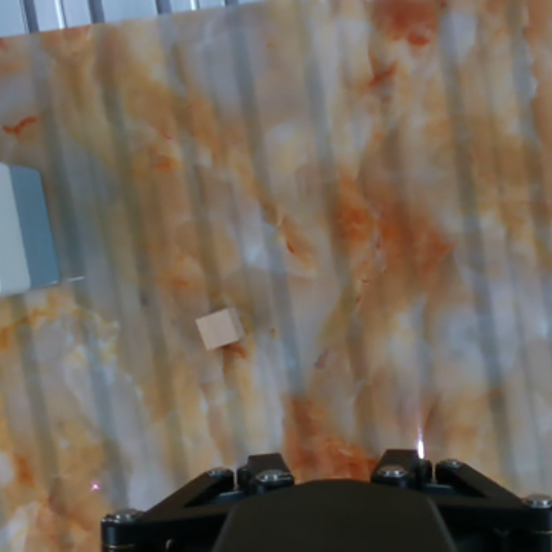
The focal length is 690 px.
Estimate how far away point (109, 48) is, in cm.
41.2
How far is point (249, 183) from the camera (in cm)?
41.7
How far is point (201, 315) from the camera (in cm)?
42.6
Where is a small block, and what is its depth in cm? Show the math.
Position in the image: (220, 327)
Opposite edges: (201, 336), (239, 321)
Apparent span = √((239 − 201)² + (336 − 321)²) = 41 px
Actual span ≈ 2.4 cm
Depth = focal length × actual span / apparent span = 690 × 2.4 / 41 = 40.4 cm
